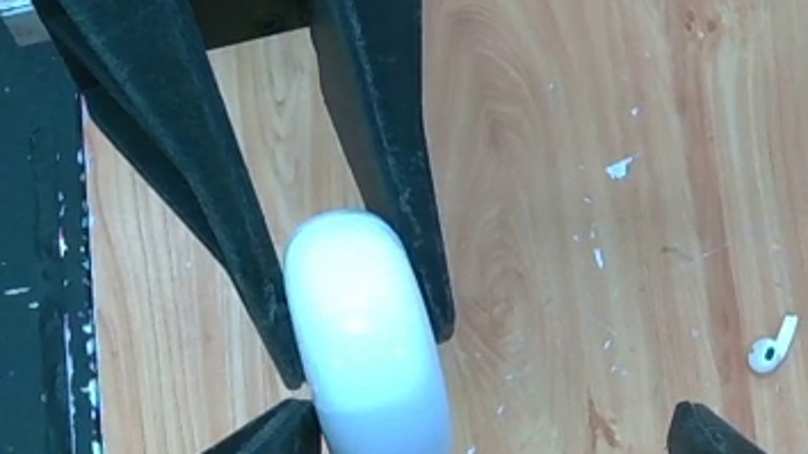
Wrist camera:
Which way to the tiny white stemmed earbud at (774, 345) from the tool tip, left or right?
Right.
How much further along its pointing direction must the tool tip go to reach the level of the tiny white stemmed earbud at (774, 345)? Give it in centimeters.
16.1 centimeters.
